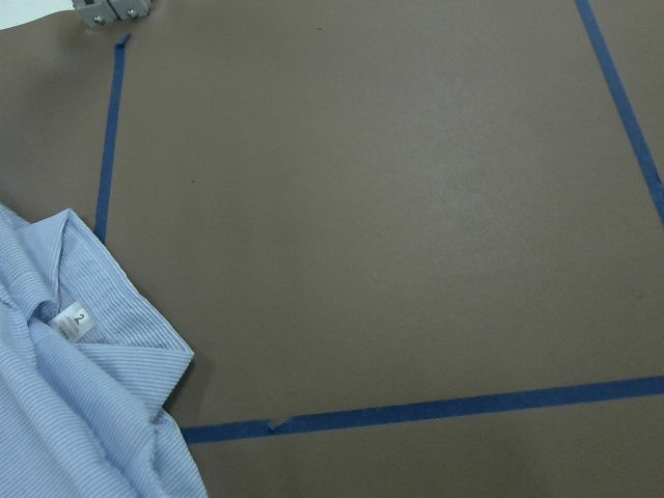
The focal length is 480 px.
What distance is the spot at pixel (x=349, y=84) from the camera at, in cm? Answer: 38.9
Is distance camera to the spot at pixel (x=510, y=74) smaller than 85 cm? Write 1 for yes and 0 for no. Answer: 1
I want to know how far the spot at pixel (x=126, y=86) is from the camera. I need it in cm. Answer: 42.4
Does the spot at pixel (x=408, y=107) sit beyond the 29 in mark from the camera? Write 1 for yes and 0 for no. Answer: 0
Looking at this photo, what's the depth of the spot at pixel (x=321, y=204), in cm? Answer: 35.0
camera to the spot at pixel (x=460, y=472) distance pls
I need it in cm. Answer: 27.0
